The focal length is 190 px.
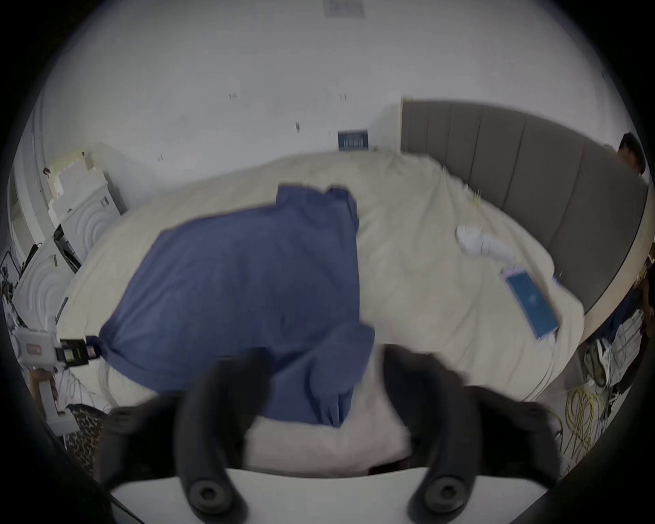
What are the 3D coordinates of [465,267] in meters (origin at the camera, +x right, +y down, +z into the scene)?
(0.241, 0.008, 0.284)

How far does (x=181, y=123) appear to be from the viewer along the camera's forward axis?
0.766 m

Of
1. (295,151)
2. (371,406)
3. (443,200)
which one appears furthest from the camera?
(295,151)

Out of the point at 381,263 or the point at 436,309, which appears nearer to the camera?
the point at 436,309

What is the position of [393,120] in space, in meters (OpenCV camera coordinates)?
(0.396, -0.852, 0.914)

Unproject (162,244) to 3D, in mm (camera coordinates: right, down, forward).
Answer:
(-499, -55, 443)

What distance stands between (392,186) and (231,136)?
1.011 m

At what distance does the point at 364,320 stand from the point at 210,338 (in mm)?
227

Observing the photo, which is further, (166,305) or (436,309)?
(166,305)

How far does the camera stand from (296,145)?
1.002 metres

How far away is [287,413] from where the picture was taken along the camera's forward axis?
16.5cm

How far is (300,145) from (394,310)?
1095 mm

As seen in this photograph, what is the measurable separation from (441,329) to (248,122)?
4.135ft

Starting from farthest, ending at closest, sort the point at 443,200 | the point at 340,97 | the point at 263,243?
the point at 340,97
the point at 443,200
the point at 263,243

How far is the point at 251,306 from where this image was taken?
0.908 feet

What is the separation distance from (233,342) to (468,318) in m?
0.334

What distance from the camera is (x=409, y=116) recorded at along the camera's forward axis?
2.394 feet

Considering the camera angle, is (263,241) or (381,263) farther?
(263,241)

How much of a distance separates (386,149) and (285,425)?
108.1 cm

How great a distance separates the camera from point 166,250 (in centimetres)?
42.0

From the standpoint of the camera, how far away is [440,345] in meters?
0.205

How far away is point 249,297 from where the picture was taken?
289 millimetres

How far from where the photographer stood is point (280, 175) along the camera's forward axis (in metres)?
0.693
